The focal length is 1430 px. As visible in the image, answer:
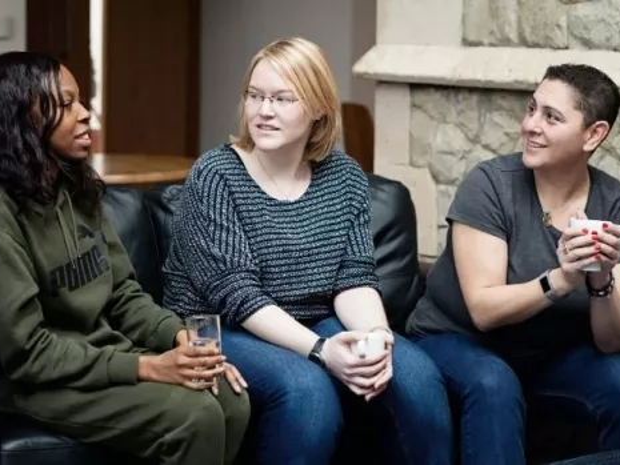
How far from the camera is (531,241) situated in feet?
10.5

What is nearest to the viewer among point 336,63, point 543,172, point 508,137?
point 543,172

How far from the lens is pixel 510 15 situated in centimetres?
389

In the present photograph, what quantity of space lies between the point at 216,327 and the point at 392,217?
1.13 meters

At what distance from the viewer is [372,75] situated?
416cm

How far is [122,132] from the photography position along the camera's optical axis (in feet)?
24.6

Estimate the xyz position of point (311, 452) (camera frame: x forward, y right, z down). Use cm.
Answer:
(282, 0, 43)

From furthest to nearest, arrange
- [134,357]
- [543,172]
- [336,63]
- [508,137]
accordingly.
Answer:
[336,63] > [508,137] > [543,172] > [134,357]

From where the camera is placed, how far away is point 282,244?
3093 mm

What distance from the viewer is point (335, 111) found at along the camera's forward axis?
3.21m

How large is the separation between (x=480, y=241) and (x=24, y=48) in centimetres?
345

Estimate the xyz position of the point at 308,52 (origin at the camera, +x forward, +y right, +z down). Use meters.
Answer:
(3.11, 0.00, -0.39)

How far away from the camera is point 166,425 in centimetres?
266

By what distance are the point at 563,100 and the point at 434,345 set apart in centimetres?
62

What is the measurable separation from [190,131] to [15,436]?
4892mm

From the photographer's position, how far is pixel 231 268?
9.88 ft

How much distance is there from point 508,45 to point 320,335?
1192 mm

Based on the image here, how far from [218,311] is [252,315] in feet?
0.33

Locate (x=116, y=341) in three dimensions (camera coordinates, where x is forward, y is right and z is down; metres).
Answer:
(2.91, -0.39, 0.22)

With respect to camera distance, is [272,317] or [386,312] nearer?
[272,317]

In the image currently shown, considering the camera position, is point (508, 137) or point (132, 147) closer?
point (508, 137)

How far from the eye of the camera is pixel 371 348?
286 cm

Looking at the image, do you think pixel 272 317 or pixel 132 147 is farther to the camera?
pixel 132 147
